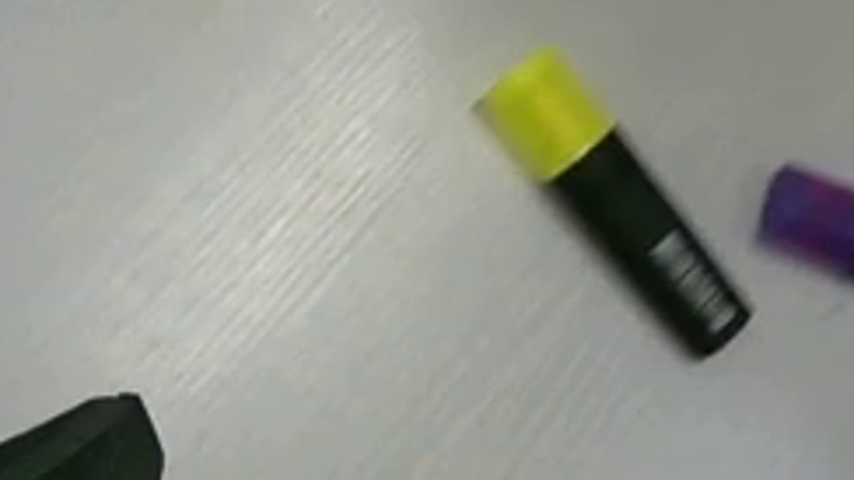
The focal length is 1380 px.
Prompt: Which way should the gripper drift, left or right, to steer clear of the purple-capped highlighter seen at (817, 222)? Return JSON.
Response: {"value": "left"}

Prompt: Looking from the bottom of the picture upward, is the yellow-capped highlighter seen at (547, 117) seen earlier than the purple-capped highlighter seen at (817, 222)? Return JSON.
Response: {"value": "no"}

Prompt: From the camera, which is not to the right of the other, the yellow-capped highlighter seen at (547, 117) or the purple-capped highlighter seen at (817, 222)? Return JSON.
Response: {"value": "the yellow-capped highlighter"}

